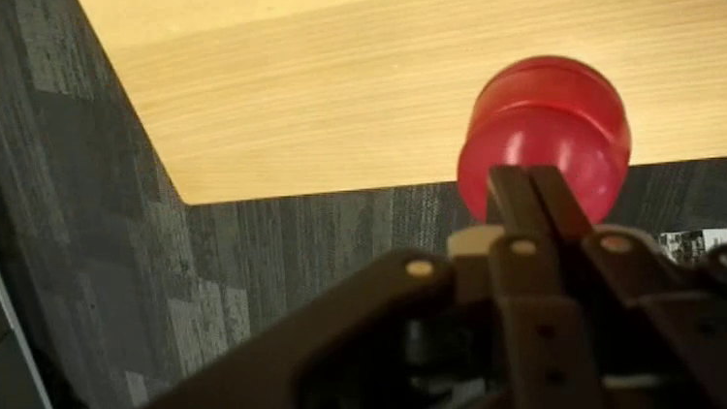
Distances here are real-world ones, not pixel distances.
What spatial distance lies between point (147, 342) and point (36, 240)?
0.442m

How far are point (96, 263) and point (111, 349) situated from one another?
38.1cm

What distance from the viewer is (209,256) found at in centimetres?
192.8

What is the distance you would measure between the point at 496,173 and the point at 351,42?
0.916 ft

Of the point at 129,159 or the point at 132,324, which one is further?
the point at 132,324

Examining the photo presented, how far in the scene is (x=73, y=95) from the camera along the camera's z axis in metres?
1.745

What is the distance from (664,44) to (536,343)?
0.321 m

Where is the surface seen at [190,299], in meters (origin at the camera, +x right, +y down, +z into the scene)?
(-0.484, 0.269, 2.062)

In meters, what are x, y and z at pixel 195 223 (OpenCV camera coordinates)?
(-0.428, 0.048, 1.871)

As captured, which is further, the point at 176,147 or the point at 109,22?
the point at 176,147

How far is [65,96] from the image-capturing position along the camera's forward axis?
175.6 cm

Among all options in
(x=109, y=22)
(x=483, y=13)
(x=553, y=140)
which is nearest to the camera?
(x=553, y=140)

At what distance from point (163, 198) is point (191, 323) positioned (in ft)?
1.491

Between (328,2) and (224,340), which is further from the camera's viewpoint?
(224,340)

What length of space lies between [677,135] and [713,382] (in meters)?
0.342

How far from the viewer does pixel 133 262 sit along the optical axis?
204.6cm

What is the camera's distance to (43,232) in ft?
6.876

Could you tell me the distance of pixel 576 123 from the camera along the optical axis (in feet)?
0.604

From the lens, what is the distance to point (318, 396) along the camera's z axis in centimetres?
9.7

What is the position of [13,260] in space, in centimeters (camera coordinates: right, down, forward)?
(-104.0, 16.5, 222.7)

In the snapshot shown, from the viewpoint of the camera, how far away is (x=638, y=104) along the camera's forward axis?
0.387 m

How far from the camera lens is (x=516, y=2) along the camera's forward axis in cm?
37.7

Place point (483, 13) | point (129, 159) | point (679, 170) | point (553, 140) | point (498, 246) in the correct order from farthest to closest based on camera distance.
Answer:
point (129, 159), point (679, 170), point (483, 13), point (553, 140), point (498, 246)
